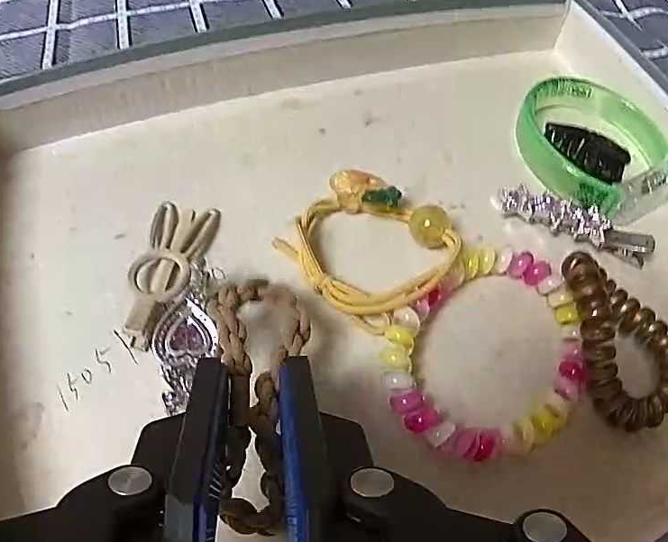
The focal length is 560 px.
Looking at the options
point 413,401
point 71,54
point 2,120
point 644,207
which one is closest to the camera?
point 413,401

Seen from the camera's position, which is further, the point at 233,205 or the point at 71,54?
the point at 71,54

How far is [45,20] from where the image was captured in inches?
9.73

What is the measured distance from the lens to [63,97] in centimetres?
18.3

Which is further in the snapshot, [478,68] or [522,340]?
[478,68]

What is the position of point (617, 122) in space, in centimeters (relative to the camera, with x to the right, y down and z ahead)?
(13.5, -6.6, 23.0)

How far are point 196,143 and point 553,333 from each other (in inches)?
5.66

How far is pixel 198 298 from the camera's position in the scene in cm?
15.0

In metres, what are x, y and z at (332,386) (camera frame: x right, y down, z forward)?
(0.000, 0.033, 0.155)

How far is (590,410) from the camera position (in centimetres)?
15.7

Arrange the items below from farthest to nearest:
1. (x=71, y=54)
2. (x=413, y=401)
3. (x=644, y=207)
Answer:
1. (x=71, y=54)
2. (x=644, y=207)
3. (x=413, y=401)

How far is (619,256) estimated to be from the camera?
0.628 feet

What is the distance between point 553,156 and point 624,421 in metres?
0.100

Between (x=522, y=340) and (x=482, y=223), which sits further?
(x=482, y=223)

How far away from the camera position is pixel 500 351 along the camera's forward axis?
16.6cm

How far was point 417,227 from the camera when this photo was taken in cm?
17.8

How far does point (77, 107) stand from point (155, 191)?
0.048 m

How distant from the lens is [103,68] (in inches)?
7.15

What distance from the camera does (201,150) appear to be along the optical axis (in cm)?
19.9

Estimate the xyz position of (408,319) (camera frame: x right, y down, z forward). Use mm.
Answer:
(22, 14, 163)

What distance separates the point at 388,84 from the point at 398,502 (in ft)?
0.625

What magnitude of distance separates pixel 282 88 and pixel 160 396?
0.444 ft

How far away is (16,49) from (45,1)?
4.6cm
